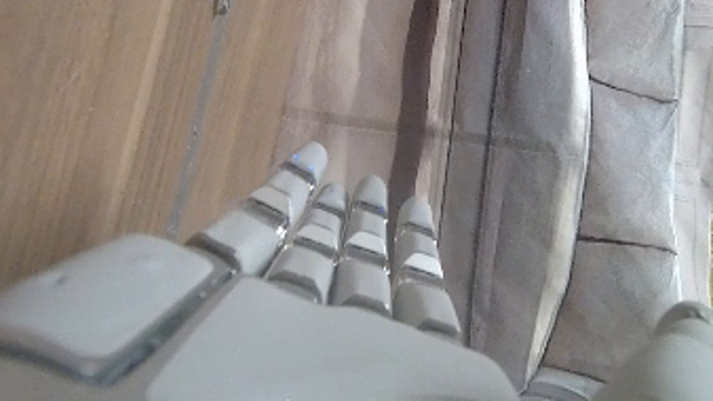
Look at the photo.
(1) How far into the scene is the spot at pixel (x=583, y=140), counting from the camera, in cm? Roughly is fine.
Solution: approx. 55 centimeters
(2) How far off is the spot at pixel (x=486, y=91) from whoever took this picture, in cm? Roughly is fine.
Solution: approx. 57 centimeters
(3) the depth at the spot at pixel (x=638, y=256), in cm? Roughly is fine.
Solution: approx. 55 centimeters
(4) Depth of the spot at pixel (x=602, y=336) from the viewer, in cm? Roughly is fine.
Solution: approx. 56 centimeters
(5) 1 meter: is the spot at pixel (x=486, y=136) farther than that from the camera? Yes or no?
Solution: no
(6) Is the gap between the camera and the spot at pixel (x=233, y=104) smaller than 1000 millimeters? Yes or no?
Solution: yes
